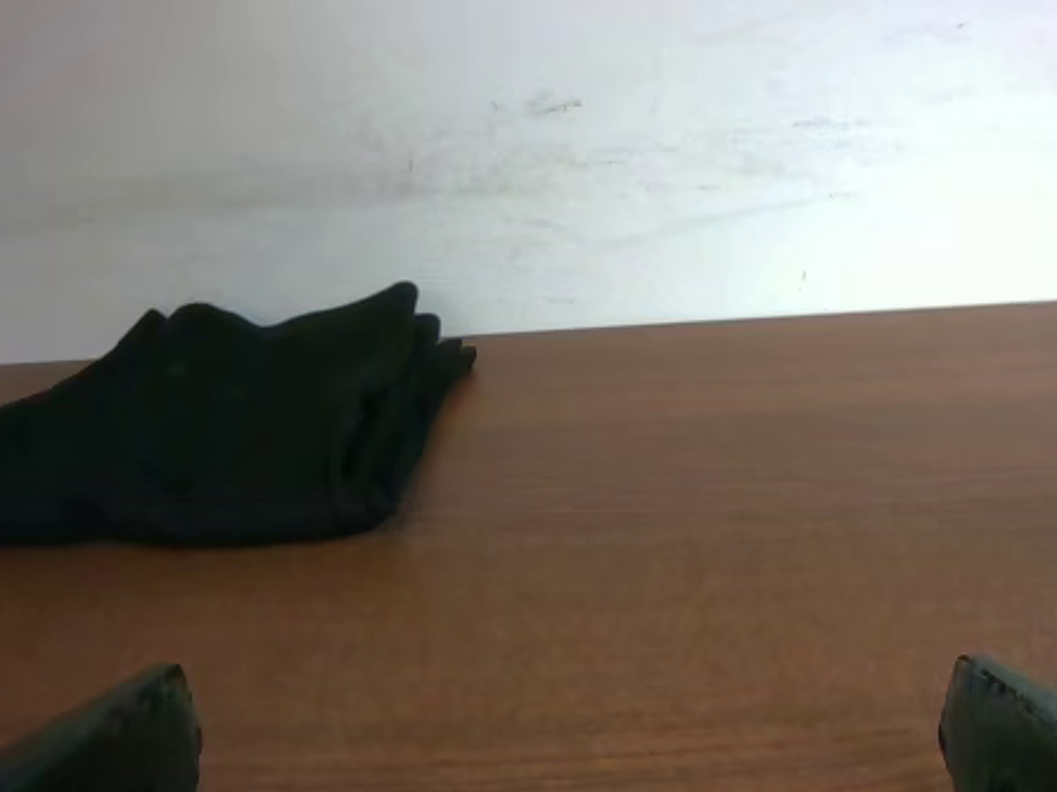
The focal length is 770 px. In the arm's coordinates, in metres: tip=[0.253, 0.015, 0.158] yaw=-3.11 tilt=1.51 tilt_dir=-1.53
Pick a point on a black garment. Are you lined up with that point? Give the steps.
Black garment: pixel (233, 437)
Spot straight below the gripper: below the picture
Error right in the picture: about -0.218 m
Error up in the picture: about 0.326 m
Picture right, in the arm's axes = (cos(yaw), sin(yaw)) = (cos(-3.11), sin(-3.11)) = (-1.000, -0.032)
Picture up, in the arm's axes = (-sin(yaw), cos(yaw)) = (0.032, -1.000)
Move = error right * picture right + error up * picture up = -0.218 * (-1.000, -0.032) + 0.326 * (0.032, -1.000) = (0.228, -0.319) m
Goal = tip + move = (0.253, 0.015) + (0.228, -0.319) = (0.481, -0.304) m
Distance to move = sqrt(0.228^2 + (-0.319)^2) = 0.392 m
Lined up (within 0.02 m)? 0.392 >= 0.02, so no
